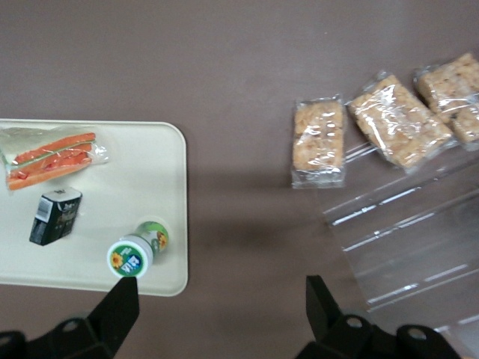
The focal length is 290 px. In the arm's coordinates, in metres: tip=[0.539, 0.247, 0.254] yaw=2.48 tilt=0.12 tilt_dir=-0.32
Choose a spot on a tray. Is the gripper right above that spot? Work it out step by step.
Tray: at (168, 188)
Where the gripper would land: (257, 186)
Gap right in the picture ~ -0.131 m
Gap up in the picture ~ -0.002 m
Picture right, in the arm's axes = (cos(yaw), sin(yaw)) = (cos(2.48), sin(2.48)) = (-0.789, 0.614)
Picture up, in the arm's axes = (-sin(yaw), cos(yaw)) = (-0.614, -0.789)
Move = gap right * picture right + gap up * picture up = -0.131 * (-0.789, 0.614) + (-0.002) * (-0.614, -0.789) = (0.105, -0.079) m
Target = tip + move = (0.539, 0.247) + (0.105, -0.079) = (0.644, 0.168) m
Distance to move = sqrt(0.105**2 + (-0.079)**2) = 0.131 m
Lined up (within 0.02 m)? 0.131 >= 0.02, so no
